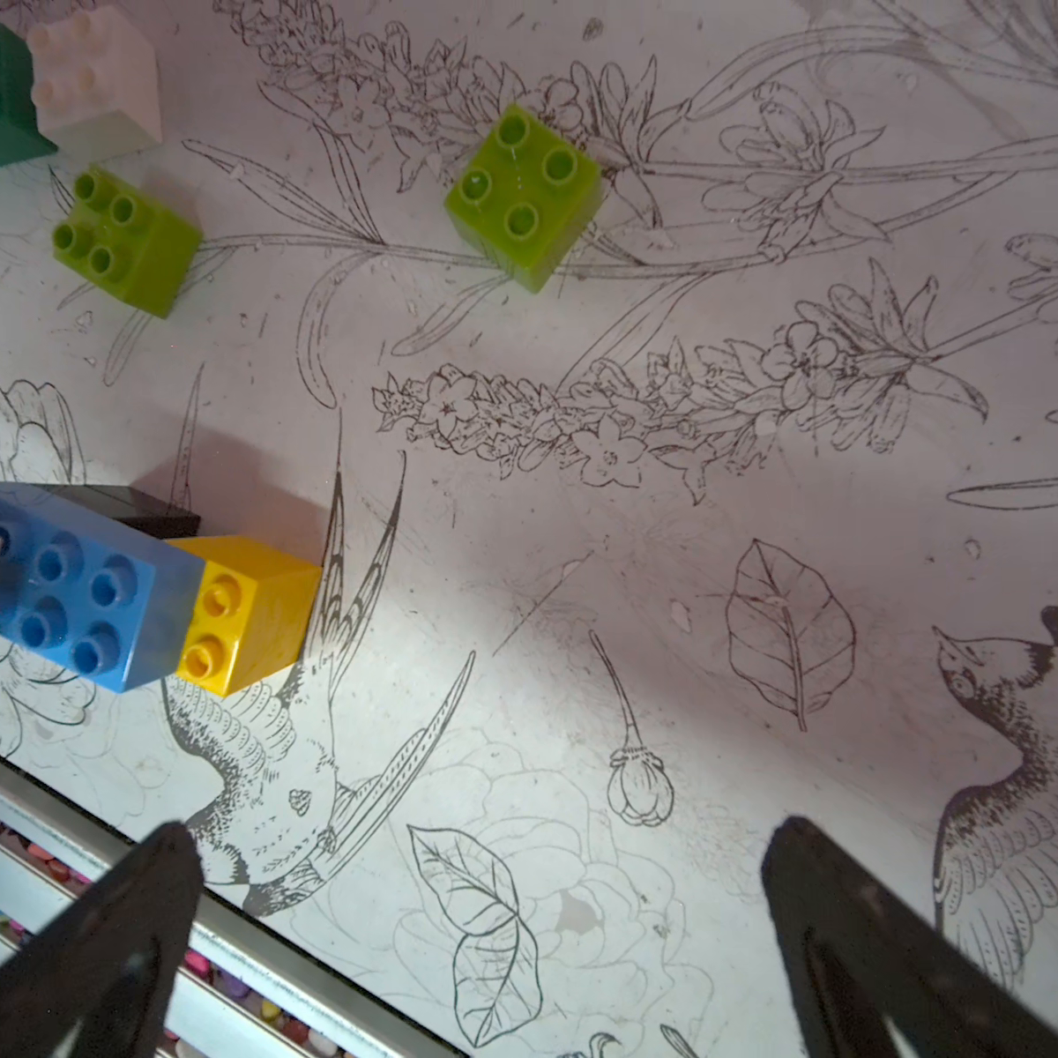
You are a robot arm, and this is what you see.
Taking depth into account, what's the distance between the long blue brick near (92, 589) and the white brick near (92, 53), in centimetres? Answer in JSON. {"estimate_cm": 16.8}
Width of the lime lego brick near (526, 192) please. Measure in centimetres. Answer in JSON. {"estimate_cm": 3.6}
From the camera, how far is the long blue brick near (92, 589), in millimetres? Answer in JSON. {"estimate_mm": 142}
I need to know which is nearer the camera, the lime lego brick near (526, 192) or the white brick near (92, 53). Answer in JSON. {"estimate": "lime lego brick"}
